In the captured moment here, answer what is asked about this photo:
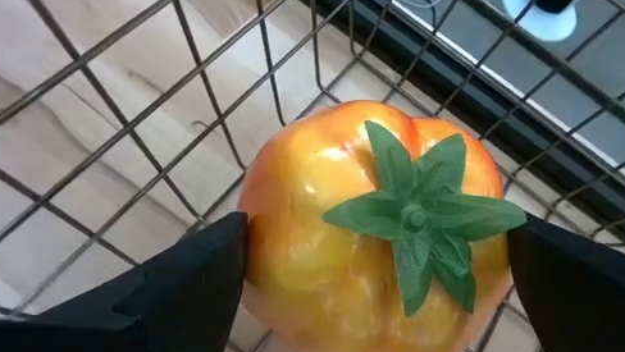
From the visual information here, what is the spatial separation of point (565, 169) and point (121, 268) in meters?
0.208

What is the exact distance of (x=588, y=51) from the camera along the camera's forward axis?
56.17 inches

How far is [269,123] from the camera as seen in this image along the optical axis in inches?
7.99

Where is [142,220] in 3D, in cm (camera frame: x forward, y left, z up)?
(18.0, 6.9, -1.8)

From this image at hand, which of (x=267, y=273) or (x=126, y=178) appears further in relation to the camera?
(x=126, y=178)

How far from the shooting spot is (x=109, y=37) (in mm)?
102

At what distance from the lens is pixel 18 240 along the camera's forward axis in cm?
17.2

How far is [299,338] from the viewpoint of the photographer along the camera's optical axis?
105 millimetres

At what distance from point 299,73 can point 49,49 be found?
0.377ft

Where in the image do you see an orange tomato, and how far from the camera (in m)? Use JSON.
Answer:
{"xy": [369, 242], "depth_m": 0.097}

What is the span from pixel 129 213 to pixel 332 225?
0.380 ft

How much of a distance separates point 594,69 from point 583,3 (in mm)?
321

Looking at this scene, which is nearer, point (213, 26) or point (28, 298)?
point (28, 298)

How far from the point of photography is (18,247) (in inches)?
6.71

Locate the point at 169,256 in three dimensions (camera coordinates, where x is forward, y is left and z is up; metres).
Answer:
(0.082, 0.026, -0.015)

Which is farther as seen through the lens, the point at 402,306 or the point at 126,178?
the point at 126,178

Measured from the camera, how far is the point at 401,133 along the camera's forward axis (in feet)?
0.357

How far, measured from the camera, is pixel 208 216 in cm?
18.4
